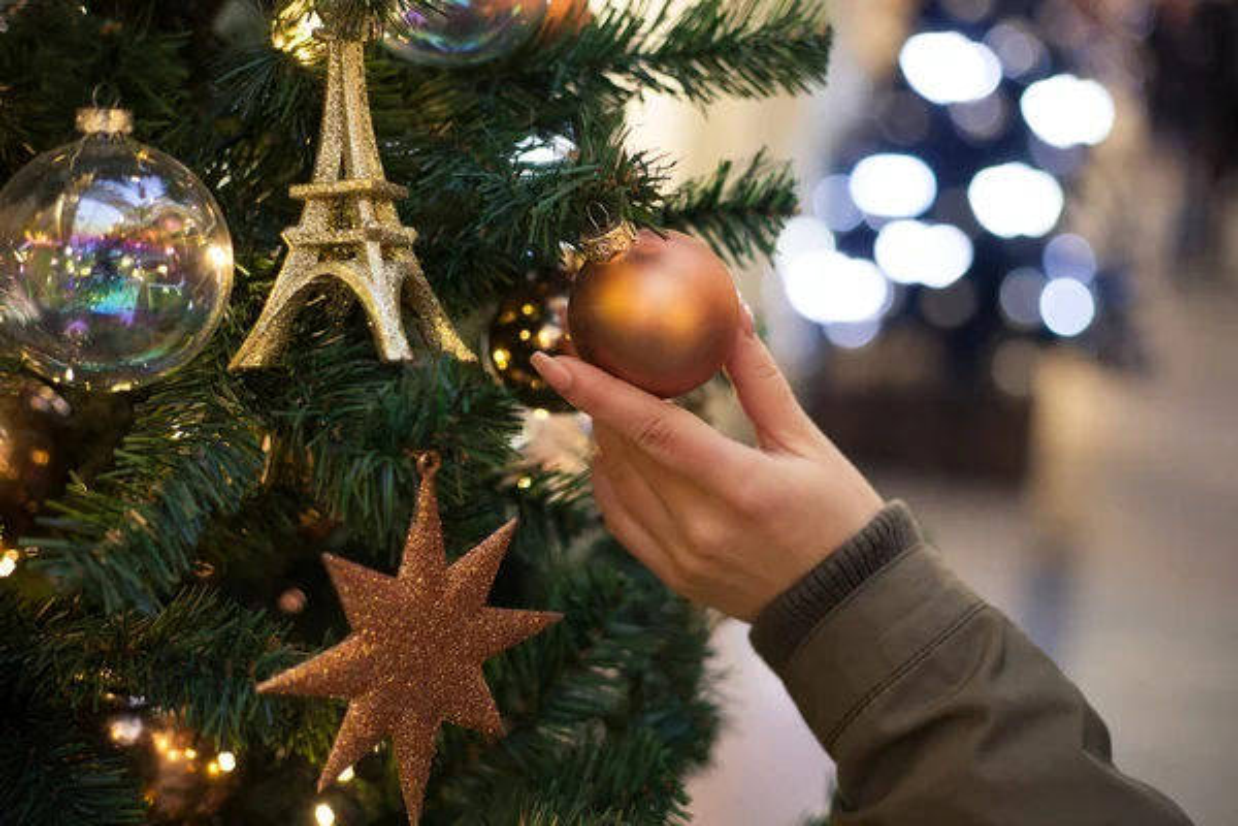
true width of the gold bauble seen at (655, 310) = 3 inches.
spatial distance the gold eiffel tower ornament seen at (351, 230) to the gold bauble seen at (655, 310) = 5 inches.
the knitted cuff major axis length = 4 inches.
